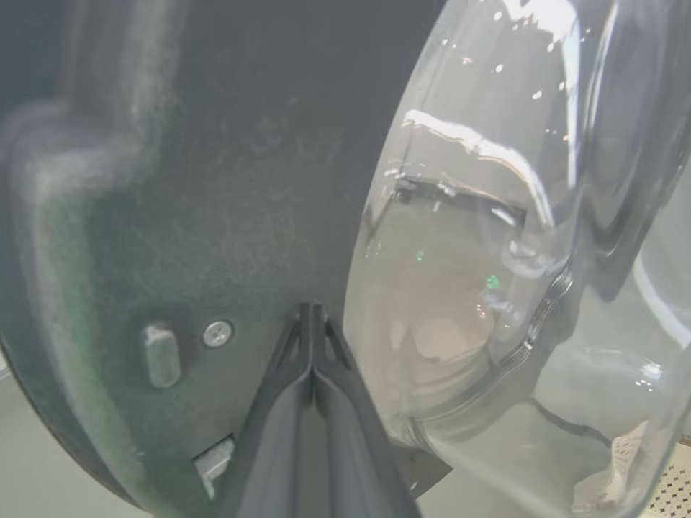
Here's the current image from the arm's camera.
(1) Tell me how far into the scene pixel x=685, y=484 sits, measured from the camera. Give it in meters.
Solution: 0.41
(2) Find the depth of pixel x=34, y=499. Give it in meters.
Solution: 0.43
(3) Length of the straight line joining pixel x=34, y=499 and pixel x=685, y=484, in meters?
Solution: 0.80
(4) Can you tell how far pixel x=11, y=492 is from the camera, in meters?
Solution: 0.44
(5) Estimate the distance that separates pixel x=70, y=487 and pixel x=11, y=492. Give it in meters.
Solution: 0.09
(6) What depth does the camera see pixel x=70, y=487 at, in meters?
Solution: 0.45
